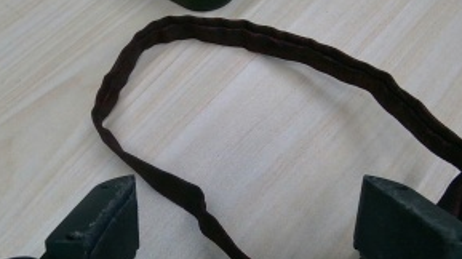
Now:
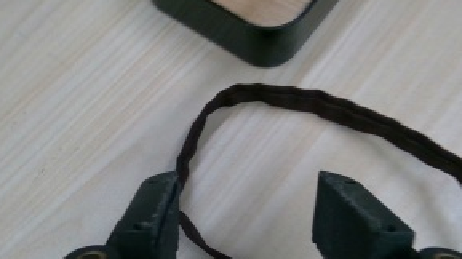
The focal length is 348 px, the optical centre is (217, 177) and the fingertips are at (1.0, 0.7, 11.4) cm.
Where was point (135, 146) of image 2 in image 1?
[73, 78]
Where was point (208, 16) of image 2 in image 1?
out of view
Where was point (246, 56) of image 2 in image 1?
[186, 3]
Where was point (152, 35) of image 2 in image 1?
out of view
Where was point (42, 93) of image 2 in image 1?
out of view
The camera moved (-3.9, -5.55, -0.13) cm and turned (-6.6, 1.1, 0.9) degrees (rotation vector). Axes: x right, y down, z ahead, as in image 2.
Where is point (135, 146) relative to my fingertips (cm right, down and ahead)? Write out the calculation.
Match in image 1: (73, 78)
Lens distortion: small
With the camera's turn undone = (73, 78) rotated by (6.6, -1.1, -0.9) degrees = (57, 34)
Parallax in y = 34 - 146 = -112 px
Pixels from centre = 34 - 177 = -143 px
Depth = (focal length · move down - pixels from centre · move ahead) / parallax = (348 · (-5.55) - (-143) · (-0.13)) / (-112) = (-1931.4 - 18.59) / (-112) = -1949.99 / (-112) = 17.4 cm
Right of the camera = (x - centre x) · depth / focal length = (135 - 217) · 17.4 / 348 = -4.1 cm
Down from the camera = (y - centre y) · depth / focal length = (146 - 177) · 17.4 / 348 = -1.6 cm
From the fingertips = (right, down, depth) - fingertips = (-4.1, -1.6, 17.4) - (1.0, 0.7, 11.4) = (-5.1, -2.3, 6.0) cm
If I closed now, would that point be between the fingertips? no
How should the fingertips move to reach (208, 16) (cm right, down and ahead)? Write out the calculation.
Match in image 1: out of view, so can't triangulate
Estimated depth ≈ 17.0 cm
Right of the camera = (x - centre x) · depth / focal length = (208 - 217) · 17.0 / 348 = -0.4 cm
Down from the camera = (y - centre y) · depth / focal length = (16 - 177) · 17.0 / 348 = -7.9 cm
From the fingertips = (right, down, depth) - fingertips = (-0.4, -7.9, 17.0) - (1.0, 0.7, 11.4) = (-1.4, -8.6, 5.6) cm
If I closed now, would that point be between the fingertips? no
